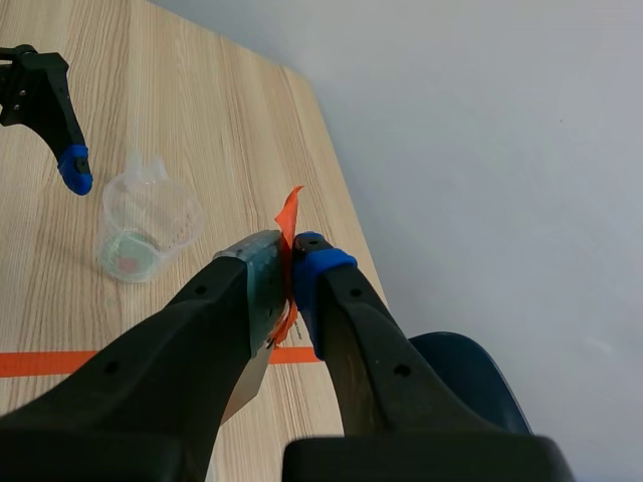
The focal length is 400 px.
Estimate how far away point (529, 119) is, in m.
0.835
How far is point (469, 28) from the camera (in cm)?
76.7
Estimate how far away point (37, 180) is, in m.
0.406
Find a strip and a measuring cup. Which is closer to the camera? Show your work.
Strip: pixel (32, 364), depth ≈ 31.3 cm
Measuring cup: pixel (153, 216), depth ≈ 43.5 cm
Depths: 31.3 < 43.5
Closer: strip
